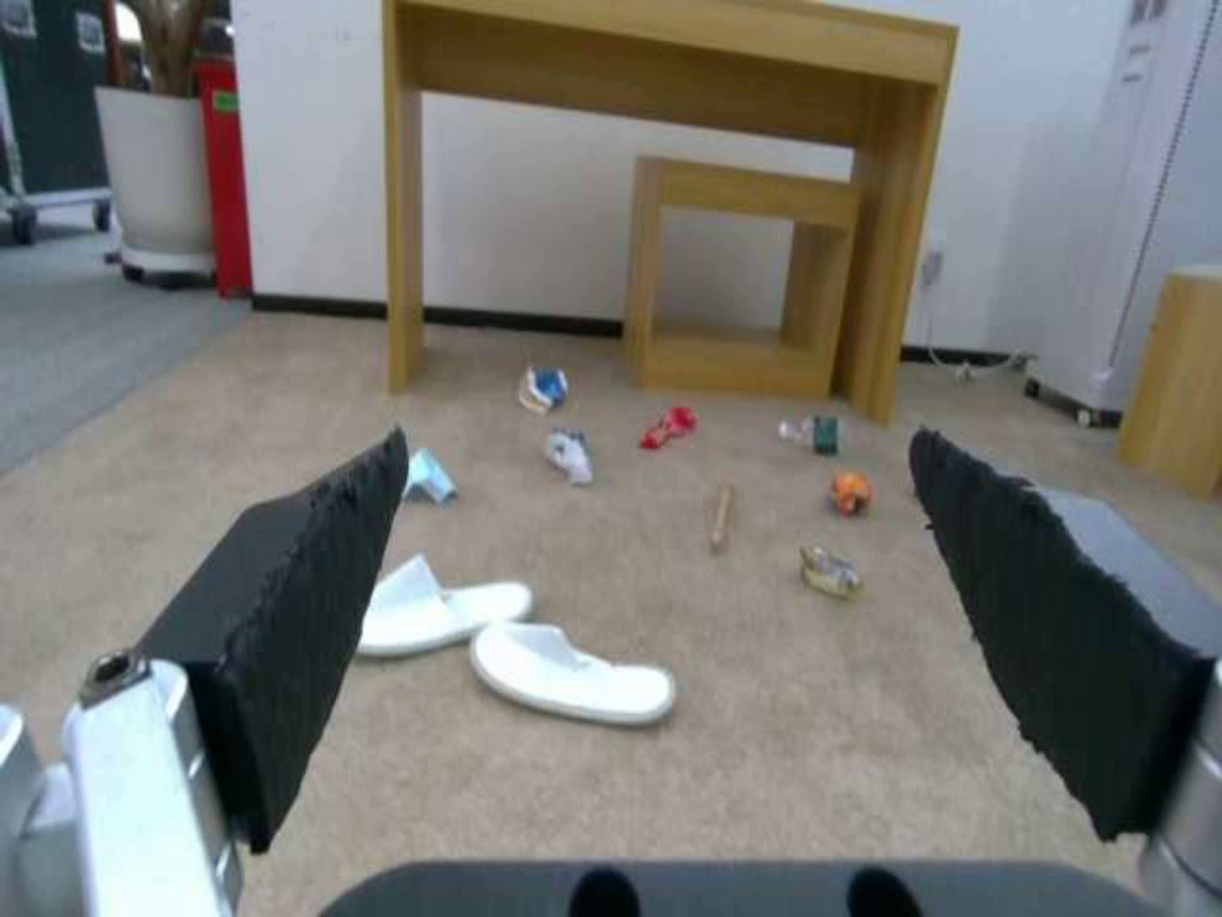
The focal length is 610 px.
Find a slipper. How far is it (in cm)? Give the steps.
Location: (528, 664)
Edges: (474, 639), (664, 714)
Size in pixels = √((664 − 474)² + (714 − 639)²) = 204 px
True size ≈ 24.5 cm
Depth = focal length × true size ÷ size in pixels = 610 × 24.5 ÷ 204 = 73.3 cm
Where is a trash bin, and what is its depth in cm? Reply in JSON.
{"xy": [214, 71], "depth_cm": 193.0}
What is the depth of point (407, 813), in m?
0.60
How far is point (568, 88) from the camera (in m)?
1.70
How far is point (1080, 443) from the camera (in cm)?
175.4
